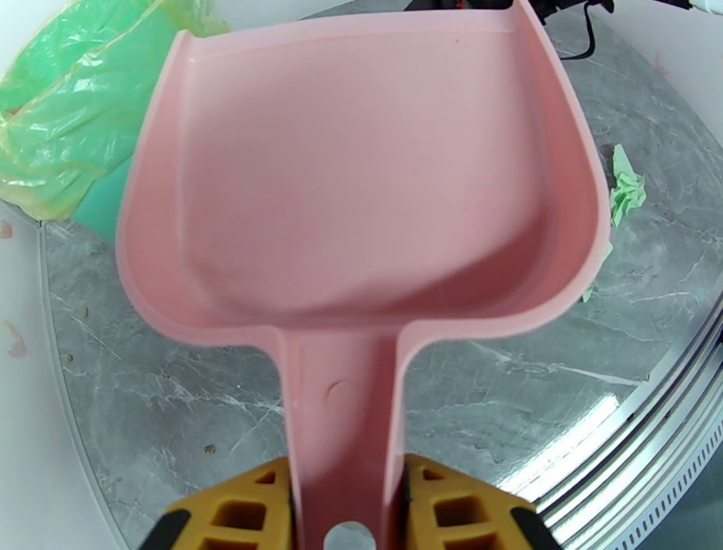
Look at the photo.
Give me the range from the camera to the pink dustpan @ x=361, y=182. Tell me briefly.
Roughly 12 cm.
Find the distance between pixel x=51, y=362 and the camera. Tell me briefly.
37 cm or so.
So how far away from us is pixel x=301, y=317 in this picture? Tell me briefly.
About 11 cm.
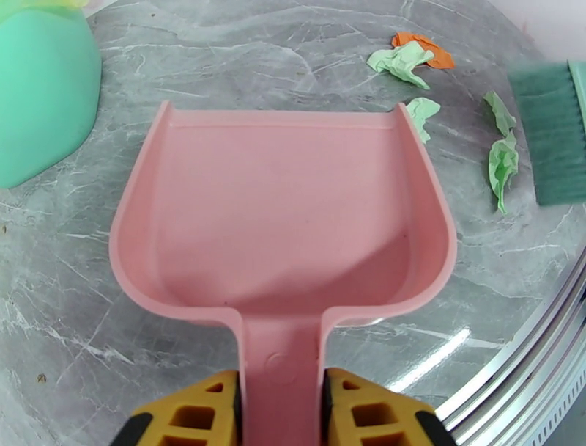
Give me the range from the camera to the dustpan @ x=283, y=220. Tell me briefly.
Roughly 14 cm.
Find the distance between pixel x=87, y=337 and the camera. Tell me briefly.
21 cm or so.
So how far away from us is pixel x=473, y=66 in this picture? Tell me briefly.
About 31 cm.
